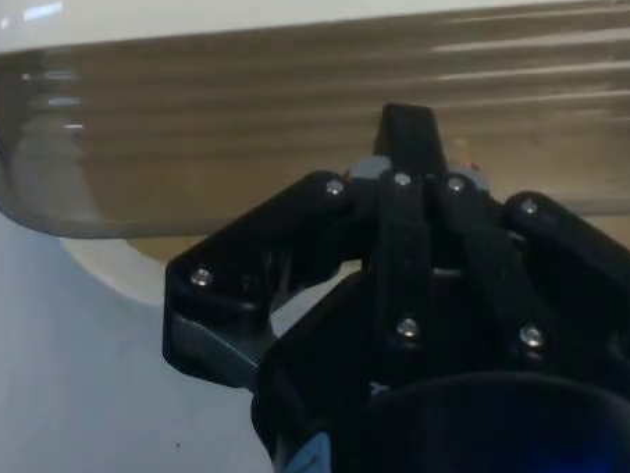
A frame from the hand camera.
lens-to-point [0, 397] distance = 584 mm
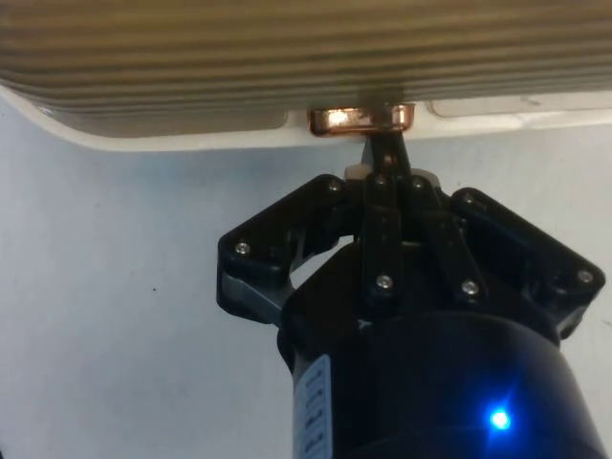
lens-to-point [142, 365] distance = 504 mm
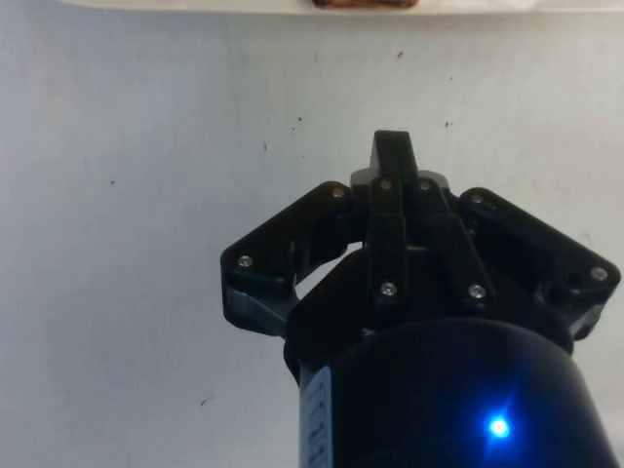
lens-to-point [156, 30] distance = 387 mm
